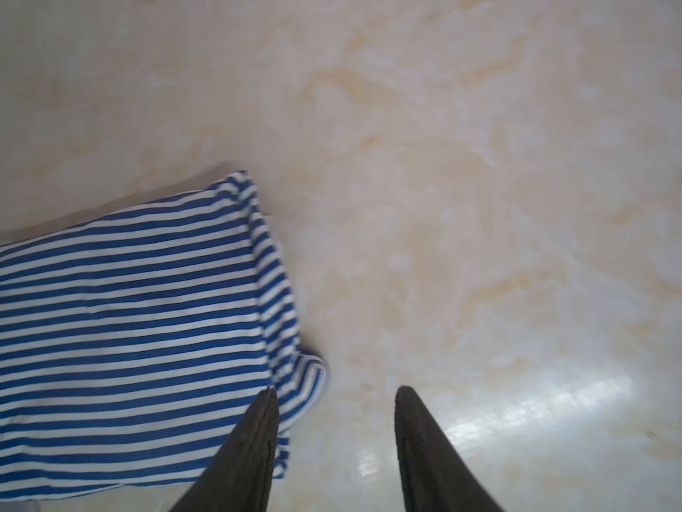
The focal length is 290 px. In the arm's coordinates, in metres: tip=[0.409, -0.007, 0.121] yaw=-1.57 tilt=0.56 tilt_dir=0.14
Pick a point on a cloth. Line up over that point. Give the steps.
Cloth: pixel (137, 315)
Spot straight below the gripper: (342, 337)
Offset right in the picture ≈ -0.137 m
Offset up in the picture ≈ 0.017 m
Picture right, in the arm's axes = (cos(yaw), sin(yaw)) = (cos(-1.57), sin(-1.57)) = (0.001, -1.000)
Picture up, in the arm's axes = (-sin(yaw), cos(yaw)) = (1.000, 0.001)
Move = offset right × picture right + offset up × picture up = -0.137 × (0.001, -1.000) + 0.017 × (1.000, 0.001) = (0.017, 0.137) m
Goal = tip + move = (0.409, -0.007) + (0.017, 0.137) = (0.426, 0.130) m
Distance to move = √(0.017² + 0.137²) = 0.138 m
Already lined up (within 0.02 m)? 0.138 ≥ 0.02, so no
